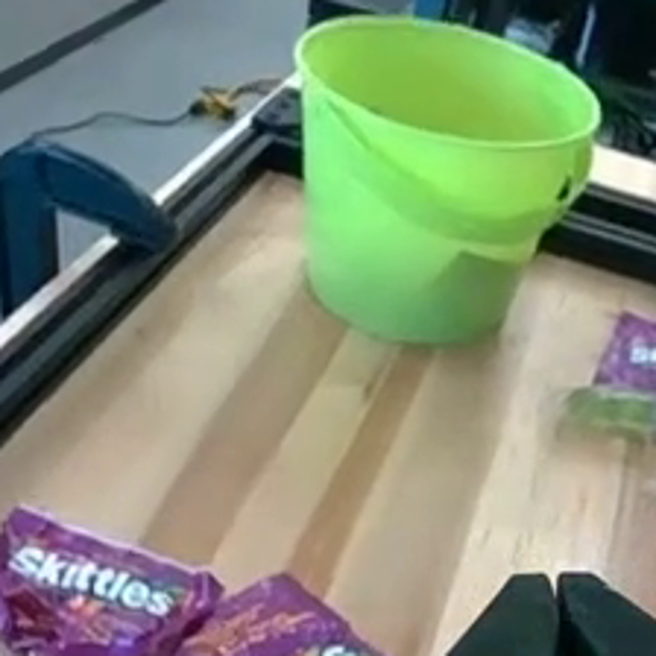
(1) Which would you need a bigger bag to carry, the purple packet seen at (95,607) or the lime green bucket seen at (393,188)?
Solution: the lime green bucket
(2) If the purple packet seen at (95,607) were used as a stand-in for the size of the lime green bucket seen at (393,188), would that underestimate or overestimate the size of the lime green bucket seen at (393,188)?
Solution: underestimate
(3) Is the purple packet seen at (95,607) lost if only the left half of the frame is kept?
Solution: no
